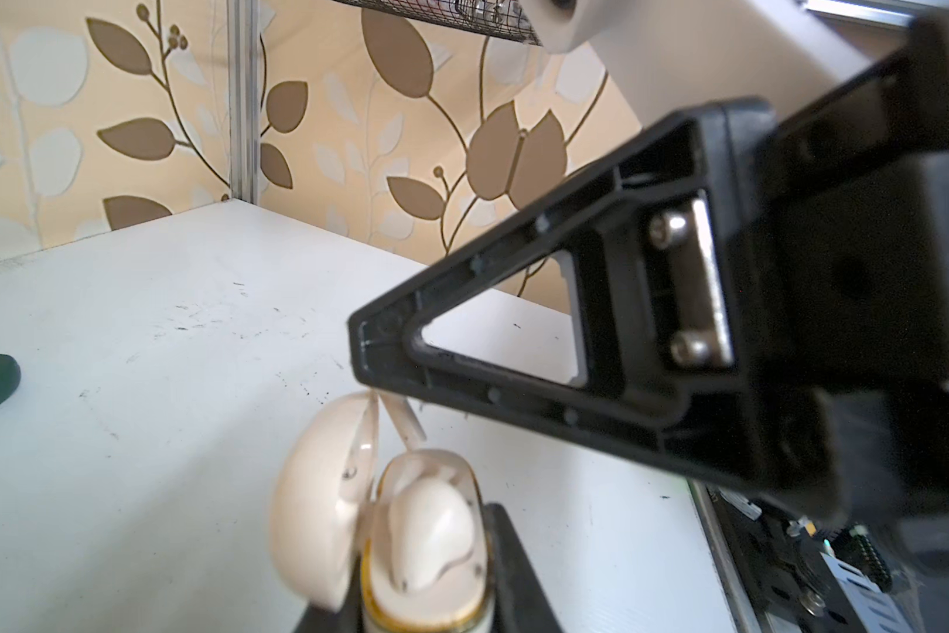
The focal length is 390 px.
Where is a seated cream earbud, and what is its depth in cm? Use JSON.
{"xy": [428, 512], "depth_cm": 6.6}
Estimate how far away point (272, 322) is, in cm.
41.8
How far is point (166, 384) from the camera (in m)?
0.32
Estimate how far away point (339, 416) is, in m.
0.09
